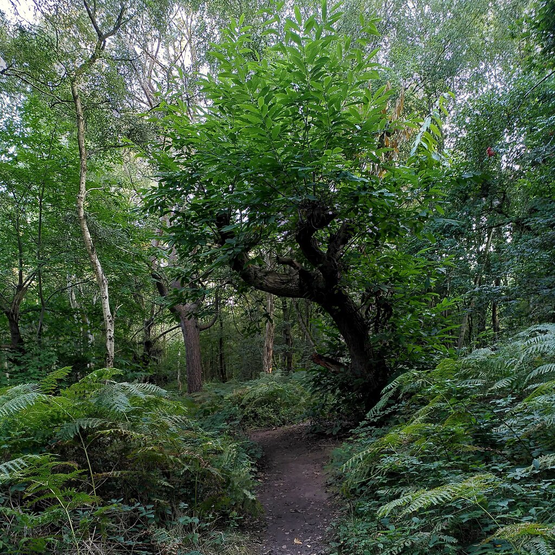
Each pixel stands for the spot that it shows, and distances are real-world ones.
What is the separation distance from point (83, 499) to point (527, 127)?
9.67 metres

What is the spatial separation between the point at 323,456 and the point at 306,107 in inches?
195

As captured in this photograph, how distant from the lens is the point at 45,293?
420 inches

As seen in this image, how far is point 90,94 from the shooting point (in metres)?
8.20

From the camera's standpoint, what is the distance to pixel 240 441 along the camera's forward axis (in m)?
5.70

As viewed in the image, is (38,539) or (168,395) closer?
(38,539)

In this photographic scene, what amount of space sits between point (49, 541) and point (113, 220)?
323 inches

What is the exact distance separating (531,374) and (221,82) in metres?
4.52

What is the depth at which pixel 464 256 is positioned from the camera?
407 inches

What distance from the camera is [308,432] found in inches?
275

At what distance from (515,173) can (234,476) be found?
32.9 ft

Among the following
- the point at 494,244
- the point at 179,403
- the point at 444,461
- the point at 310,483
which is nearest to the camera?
the point at 444,461

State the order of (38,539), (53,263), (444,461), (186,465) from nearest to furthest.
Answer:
(38,539)
(444,461)
(186,465)
(53,263)

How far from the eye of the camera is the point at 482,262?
444 inches

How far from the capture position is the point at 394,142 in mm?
6820

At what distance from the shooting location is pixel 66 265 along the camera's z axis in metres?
9.09

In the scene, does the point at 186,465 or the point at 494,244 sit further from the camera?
the point at 494,244

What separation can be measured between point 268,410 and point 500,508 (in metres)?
7.26

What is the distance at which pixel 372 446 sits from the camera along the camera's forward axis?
3426 millimetres

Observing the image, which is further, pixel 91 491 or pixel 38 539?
pixel 91 491

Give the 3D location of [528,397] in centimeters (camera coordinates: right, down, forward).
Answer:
(173, 83, 250)

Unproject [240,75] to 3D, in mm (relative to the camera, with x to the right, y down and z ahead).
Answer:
(-376, -2079, 3719)

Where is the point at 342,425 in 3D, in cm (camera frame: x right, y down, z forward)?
(117, 266, 649)
